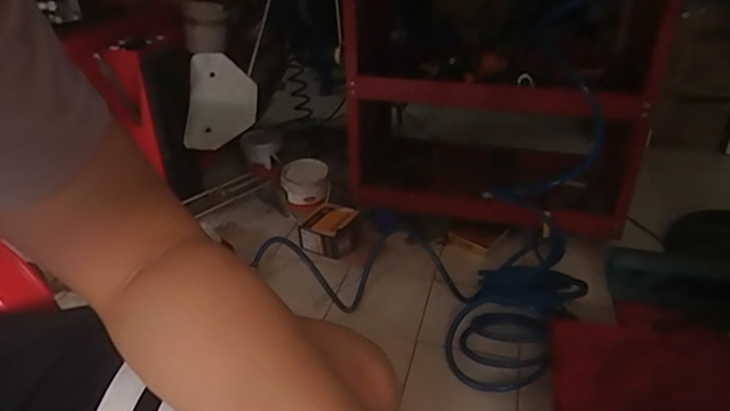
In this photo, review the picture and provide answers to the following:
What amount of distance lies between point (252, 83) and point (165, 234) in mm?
951

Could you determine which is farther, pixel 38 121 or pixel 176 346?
pixel 176 346

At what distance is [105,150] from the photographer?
281 millimetres

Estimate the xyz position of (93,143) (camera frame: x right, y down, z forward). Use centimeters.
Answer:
(-13.7, -3.1, 27.3)

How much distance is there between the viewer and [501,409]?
3.003 ft

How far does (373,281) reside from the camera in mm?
1259

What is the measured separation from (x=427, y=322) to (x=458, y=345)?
11.0cm

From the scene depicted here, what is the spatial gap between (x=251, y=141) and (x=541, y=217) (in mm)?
837

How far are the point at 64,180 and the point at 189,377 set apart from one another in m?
0.114

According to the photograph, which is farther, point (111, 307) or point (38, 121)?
point (111, 307)

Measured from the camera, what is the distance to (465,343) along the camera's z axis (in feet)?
3.319

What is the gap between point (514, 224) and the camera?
1247 mm

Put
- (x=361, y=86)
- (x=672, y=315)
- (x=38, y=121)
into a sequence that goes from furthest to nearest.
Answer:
(x=361, y=86)
(x=672, y=315)
(x=38, y=121)

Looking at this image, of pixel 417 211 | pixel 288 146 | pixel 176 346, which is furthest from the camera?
pixel 288 146

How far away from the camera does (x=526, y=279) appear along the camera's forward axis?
104.4cm

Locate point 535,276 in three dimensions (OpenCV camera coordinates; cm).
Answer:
(33.1, 13.9, 104.9)

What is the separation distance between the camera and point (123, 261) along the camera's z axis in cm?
29.6

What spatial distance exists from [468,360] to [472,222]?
385mm

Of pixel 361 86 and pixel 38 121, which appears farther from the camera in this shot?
pixel 361 86

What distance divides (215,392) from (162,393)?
4.2cm

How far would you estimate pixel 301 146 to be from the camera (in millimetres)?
1757

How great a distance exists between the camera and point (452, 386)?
0.977 meters

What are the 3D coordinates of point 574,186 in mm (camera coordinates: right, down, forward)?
(468, -42, 1206)
